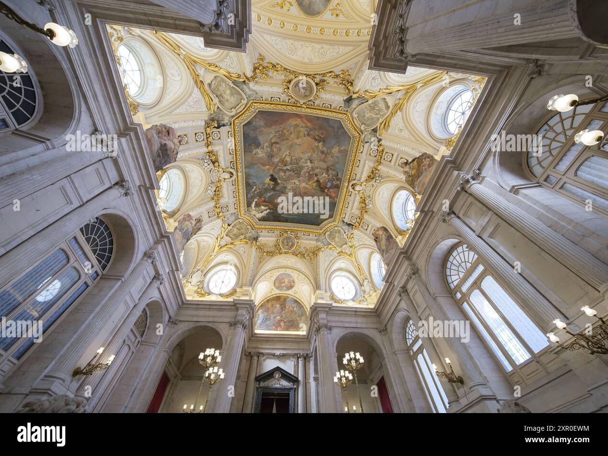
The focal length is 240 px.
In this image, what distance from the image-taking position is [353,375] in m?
16.6

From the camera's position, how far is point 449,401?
855cm

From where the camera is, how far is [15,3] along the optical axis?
4.87m

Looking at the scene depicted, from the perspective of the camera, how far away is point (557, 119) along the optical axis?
6.64m

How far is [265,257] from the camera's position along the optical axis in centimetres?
1763

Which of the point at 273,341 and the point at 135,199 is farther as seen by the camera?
the point at 273,341

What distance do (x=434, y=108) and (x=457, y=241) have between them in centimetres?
588

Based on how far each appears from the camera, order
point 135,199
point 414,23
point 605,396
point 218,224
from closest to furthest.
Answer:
point 605,396, point 414,23, point 135,199, point 218,224

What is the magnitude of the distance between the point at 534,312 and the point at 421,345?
22.8ft

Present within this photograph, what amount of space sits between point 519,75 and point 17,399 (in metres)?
15.5

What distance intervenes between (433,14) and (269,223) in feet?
43.6

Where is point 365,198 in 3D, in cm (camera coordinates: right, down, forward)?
(370, -180, 1455)

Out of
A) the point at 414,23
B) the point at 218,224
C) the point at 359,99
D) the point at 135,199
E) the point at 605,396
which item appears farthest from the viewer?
the point at 218,224

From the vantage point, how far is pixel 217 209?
14527 mm

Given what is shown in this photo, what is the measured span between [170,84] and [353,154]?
9047 mm

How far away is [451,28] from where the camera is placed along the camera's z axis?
15.7 feet

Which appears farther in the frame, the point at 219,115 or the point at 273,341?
the point at 273,341

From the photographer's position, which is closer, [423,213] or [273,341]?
[423,213]

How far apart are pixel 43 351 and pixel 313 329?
40.9ft

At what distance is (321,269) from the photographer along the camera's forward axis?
56.4 feet

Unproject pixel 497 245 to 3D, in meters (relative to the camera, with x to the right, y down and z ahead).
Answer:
(5.73, 0.52, 7.18)

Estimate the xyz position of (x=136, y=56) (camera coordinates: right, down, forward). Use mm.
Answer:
(-6314, -6458, 9031)

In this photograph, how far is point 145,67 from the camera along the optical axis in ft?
30.8
